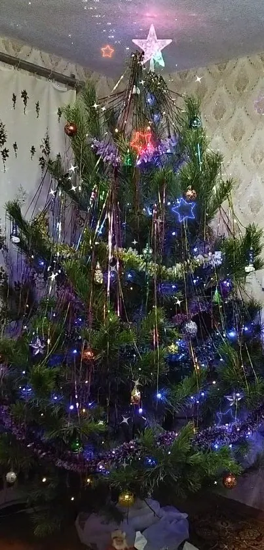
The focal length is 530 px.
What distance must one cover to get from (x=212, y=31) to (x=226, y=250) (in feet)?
3.17

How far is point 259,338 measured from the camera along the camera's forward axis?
197cm

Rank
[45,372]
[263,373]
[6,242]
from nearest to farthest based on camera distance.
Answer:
[45,372], [263,373], [6,242]

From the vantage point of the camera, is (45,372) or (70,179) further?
(70,179)

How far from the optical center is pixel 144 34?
2154 millimetres

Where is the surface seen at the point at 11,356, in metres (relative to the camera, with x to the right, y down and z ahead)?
(-0.39, 0.26, 1.70)

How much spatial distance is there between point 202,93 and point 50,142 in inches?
30.6

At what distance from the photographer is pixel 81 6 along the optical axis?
6.23ft

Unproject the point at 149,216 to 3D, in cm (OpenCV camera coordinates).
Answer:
(6, -20, 184)

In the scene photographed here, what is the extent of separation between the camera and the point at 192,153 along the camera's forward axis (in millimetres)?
1750

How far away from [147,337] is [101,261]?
0.28 metres

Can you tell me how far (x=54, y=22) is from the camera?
207cm

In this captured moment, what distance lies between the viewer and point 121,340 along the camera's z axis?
1.57 metres

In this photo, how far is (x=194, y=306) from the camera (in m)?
1.82

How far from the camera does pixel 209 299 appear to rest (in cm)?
185

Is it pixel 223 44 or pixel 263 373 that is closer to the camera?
pixel 263 373

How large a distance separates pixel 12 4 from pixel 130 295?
1134mm

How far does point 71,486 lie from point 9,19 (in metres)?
1.75

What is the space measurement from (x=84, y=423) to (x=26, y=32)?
5.28ft

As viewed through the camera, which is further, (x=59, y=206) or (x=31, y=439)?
(x=59, y=206)

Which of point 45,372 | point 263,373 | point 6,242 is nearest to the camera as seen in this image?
point 45,372

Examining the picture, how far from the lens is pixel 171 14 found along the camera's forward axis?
1.96 m

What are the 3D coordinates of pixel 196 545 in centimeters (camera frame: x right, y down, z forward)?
(24, 100, 197)
